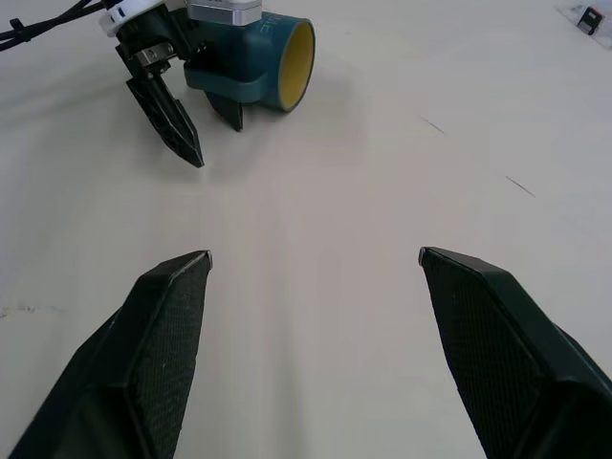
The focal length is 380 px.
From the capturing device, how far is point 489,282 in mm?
71

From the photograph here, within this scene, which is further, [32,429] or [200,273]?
[200,273]

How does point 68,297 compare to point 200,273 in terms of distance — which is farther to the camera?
point 68,297

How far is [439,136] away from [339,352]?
0.667 feet

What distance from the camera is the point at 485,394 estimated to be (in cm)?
7.0

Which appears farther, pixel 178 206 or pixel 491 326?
pixel 178 206

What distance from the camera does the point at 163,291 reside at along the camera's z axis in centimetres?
7.1

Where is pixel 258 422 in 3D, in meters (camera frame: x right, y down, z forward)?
(-0.021, 0.095, 0.184)

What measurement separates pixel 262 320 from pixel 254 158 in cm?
13.0

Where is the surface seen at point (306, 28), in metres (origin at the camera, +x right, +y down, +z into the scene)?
(0.004, -0.150, 0.281)

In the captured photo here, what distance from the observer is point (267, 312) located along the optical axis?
218mm

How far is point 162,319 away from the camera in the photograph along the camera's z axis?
0.07 m

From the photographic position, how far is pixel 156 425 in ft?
0.21

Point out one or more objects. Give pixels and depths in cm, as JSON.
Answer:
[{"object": "mug", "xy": [264, 59], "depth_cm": 26.3}]

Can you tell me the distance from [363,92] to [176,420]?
1.068ft

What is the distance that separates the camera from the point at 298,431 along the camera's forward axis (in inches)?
7.16

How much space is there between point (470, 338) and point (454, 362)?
1.0 centimetres

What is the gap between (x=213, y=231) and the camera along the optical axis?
25.0 centimetres
